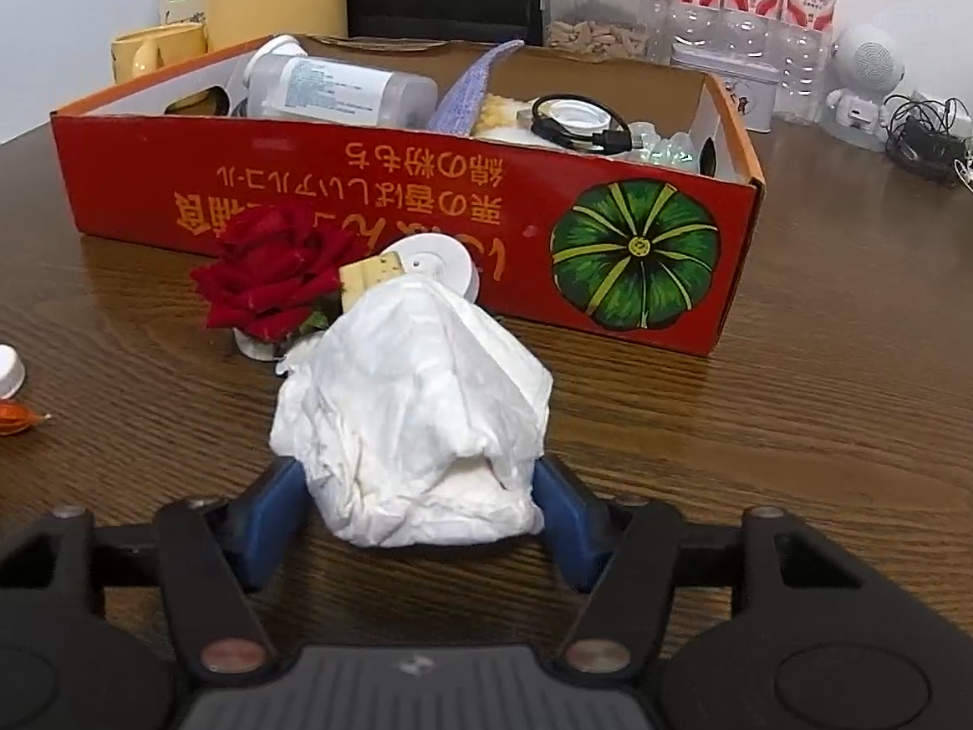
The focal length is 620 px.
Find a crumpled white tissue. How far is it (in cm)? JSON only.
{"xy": [417, 433], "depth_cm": 11.7}
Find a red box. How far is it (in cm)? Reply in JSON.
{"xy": [402, 216], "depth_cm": 22.8}
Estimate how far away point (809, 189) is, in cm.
38.4
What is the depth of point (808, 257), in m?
0.291
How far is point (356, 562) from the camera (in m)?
0.149
